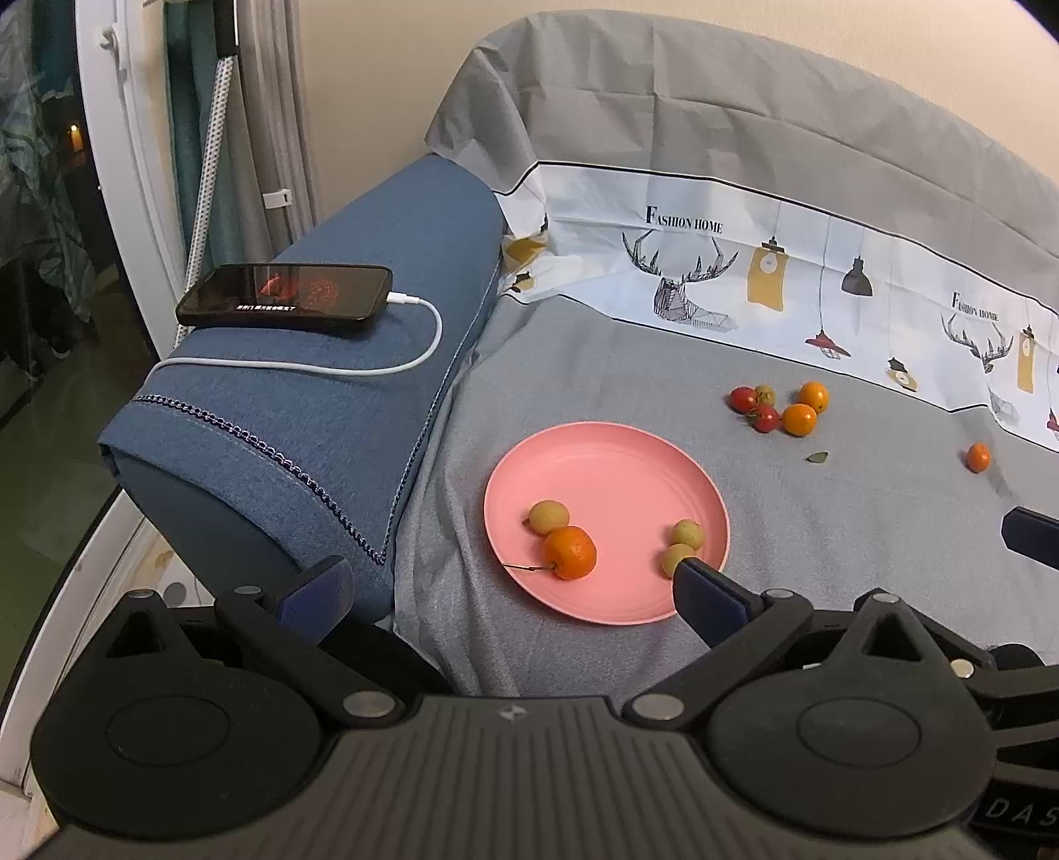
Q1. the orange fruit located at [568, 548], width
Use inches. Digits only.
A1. 1.3

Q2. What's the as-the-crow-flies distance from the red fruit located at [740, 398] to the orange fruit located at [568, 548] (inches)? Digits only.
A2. 11.8

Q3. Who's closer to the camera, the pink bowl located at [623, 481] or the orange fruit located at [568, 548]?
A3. orange fruit

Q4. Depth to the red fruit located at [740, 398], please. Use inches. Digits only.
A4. 20.0

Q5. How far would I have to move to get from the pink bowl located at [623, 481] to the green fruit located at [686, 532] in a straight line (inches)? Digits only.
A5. 3.0

